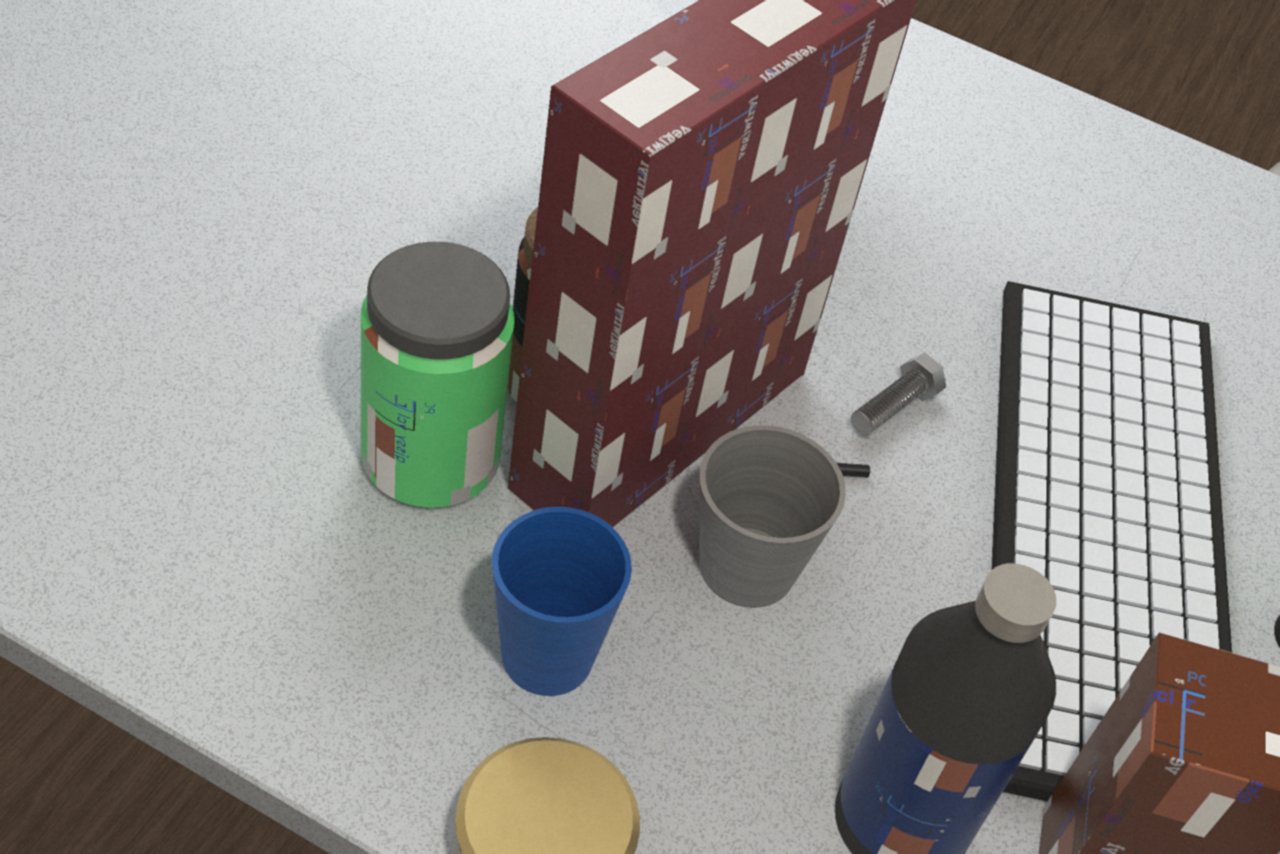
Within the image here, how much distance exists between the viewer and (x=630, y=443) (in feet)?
2.879

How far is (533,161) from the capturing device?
111.3 cm

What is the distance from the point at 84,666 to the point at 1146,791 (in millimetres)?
501

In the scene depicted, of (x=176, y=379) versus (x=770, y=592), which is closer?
(x=770, y=592)

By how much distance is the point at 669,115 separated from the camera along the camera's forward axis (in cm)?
72.1

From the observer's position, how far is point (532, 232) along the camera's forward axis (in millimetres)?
891

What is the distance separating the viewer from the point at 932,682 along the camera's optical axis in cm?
71.8

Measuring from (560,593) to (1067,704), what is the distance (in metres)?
0.266

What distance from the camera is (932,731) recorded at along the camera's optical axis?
72.4 cm

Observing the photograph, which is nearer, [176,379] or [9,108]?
[176,379]

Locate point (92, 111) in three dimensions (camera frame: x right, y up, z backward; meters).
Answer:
(-0.350, 0.201, -1.091)

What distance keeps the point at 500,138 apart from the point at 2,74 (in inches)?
12.70

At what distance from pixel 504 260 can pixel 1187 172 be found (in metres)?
0.491

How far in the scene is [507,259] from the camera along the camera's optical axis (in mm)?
1053

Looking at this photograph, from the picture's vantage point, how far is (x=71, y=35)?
1.135 m

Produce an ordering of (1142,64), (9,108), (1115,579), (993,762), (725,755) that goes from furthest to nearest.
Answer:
(1142,64) → (9,108) → (1115,579) → (725,755) → (993,762)

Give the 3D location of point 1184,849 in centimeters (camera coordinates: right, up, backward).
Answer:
(23.5, -18.2, -73.7)
